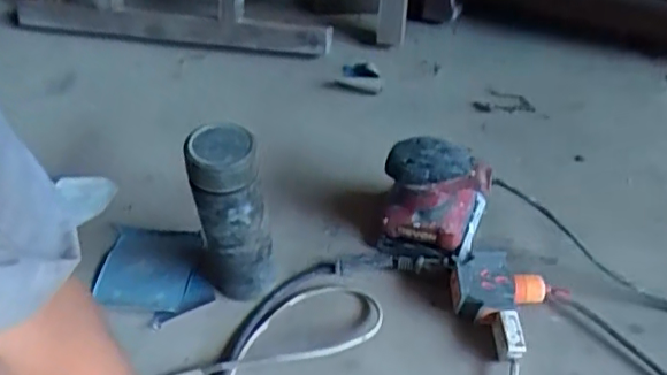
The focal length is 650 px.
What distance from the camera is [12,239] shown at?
0.770ft

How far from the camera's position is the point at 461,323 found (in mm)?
689

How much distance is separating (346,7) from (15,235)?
111.3cm

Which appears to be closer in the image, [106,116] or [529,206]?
[529,206]

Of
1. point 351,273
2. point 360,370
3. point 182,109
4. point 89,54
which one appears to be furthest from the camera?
point 89,54

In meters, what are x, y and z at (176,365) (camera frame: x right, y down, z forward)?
(-0.166, 0.188, 0.688)

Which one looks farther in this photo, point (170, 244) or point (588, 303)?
point (170, 244)

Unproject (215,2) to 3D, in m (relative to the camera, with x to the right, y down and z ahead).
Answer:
(-0.206, -0.322, 1.134)

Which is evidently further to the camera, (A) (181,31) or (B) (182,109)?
(A) (181,31)

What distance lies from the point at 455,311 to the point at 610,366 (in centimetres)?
16.0

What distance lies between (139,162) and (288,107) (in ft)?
0.794

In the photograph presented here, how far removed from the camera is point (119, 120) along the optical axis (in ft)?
3.320

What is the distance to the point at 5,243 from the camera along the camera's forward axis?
0.231 metres

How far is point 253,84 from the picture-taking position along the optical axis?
1.049m

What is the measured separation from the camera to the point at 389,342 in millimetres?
705

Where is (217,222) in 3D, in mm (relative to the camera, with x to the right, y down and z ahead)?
(-114, 35, 643)

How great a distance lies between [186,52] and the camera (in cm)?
110.9

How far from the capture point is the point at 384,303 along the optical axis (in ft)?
2.397

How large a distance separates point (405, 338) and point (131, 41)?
2.225ft

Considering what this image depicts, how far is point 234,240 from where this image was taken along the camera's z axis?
668mm

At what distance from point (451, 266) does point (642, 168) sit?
31.1cm

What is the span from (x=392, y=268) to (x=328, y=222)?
12.0 cm

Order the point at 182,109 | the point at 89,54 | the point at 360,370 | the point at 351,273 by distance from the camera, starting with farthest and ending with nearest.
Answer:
1. the point at 89,54
2. the point at 182,109
3. the point at 351,273
4. the point at 360,370
